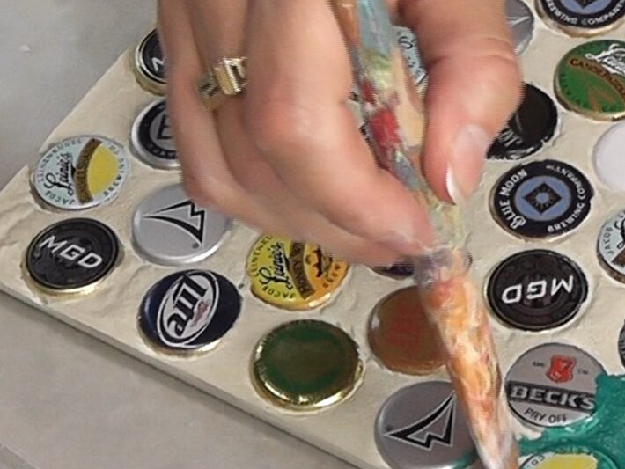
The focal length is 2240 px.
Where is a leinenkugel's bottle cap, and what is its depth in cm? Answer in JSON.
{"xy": [293, 273], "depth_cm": 66.9}
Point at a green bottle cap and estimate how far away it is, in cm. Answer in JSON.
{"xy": [306, 365], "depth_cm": 64.9}
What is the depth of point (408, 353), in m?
0.65
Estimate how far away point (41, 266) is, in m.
0.68
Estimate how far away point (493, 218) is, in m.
0.67
